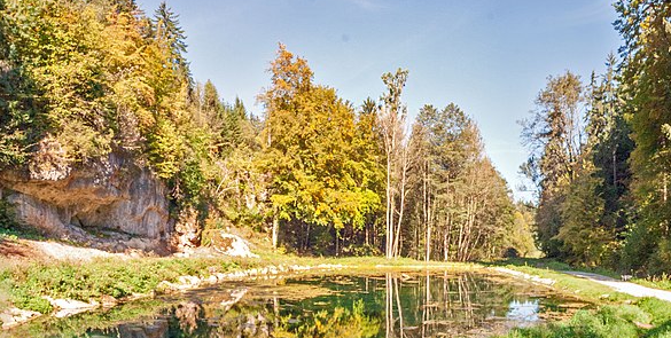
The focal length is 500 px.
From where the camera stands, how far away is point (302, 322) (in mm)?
13175

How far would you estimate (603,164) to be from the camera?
127ft

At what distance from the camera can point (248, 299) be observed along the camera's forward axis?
54.9 feet

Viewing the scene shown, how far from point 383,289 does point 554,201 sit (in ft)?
84.4

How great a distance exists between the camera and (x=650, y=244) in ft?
80.1

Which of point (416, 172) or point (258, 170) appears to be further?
point (416, 172)

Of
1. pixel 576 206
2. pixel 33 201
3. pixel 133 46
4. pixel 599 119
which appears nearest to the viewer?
pixel 33 201

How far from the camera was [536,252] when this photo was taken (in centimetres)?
6965

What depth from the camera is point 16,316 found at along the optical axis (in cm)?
1118

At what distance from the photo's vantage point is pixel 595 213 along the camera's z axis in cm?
3423

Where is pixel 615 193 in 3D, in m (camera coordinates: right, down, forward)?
(19.41, 1.76, 36.72)

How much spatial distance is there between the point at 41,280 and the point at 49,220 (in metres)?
7.61

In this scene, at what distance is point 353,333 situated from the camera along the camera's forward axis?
12.1 meters

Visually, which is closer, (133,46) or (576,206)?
(133,46)

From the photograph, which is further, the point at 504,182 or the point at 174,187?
the point at 504,182

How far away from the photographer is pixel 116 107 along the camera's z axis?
73.5 feet

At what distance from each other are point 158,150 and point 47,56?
7305 mm

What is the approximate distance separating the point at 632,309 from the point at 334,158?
73.7 ft

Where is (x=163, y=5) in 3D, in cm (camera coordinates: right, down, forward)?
(-1661, -1572, 4729)

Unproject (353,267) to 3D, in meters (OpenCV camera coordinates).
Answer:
(1.02, 5.91, 29.69)

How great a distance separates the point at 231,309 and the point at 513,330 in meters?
7.91

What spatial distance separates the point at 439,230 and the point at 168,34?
3051 cm

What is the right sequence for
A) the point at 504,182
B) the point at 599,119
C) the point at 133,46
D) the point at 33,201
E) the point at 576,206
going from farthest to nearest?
the point at 504,182
the point at 599,119
the point at 576,206
the point at 133,46
the point at 33,201
